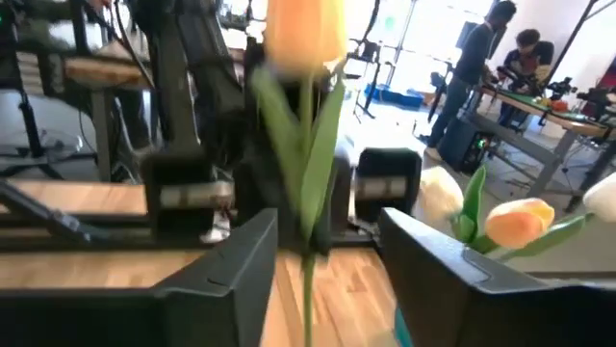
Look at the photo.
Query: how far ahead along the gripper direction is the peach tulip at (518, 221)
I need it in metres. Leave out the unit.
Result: 0.086
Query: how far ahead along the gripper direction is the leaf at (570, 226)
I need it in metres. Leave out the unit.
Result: 0.153
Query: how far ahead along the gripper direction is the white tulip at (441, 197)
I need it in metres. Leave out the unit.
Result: 0.124
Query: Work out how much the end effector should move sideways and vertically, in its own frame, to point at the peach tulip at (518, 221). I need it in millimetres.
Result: right: 130 and down: 48
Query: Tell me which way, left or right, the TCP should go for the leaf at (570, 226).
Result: right
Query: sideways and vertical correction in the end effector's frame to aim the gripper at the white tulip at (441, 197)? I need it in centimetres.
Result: right: 9.4 and down: 4.9
